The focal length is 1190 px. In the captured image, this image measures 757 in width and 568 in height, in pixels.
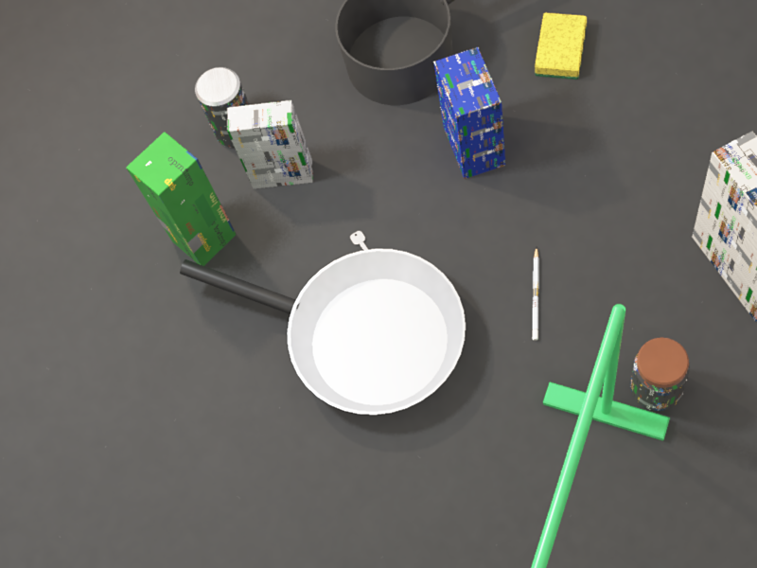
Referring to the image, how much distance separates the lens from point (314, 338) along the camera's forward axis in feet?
5.420

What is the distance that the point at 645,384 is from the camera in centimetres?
148.5

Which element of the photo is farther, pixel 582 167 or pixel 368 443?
pixel 582 167

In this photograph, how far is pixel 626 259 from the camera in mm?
1646

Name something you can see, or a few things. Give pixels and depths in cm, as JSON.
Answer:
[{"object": "box", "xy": [270, 144], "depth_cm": 166.3}]

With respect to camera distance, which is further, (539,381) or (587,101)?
(587,101)

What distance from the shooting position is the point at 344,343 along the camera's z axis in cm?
164.3

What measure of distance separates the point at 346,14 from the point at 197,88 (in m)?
0.260

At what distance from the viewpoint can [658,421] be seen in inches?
60.32

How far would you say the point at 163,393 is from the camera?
1.651 meters

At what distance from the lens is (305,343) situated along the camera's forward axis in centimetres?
163.5

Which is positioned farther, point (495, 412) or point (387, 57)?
point (387, 57)

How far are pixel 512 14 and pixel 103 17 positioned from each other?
663 millimetres

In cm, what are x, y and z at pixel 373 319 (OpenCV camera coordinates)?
(-0.7, 4.9, 165.3)

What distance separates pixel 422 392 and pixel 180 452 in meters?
0.338

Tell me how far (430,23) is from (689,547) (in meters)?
0.877

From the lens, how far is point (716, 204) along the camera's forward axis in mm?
1512

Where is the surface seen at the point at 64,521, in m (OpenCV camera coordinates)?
(-0.418, 0.316, 1.591)
